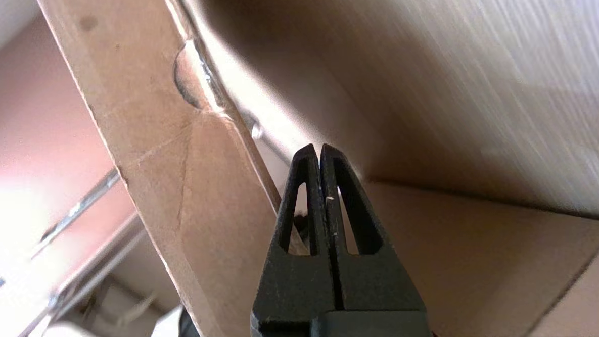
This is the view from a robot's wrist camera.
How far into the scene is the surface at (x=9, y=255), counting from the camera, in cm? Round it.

102 centimetres

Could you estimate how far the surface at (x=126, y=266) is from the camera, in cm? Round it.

110 centimetres

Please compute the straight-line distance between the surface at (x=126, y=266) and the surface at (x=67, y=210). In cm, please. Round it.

27 centimetres

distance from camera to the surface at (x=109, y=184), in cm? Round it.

106 centimetres

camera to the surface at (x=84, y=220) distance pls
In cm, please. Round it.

109 centimetres

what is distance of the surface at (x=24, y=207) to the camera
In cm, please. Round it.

102 centimetres

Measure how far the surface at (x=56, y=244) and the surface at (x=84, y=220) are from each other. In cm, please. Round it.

12 centimetres

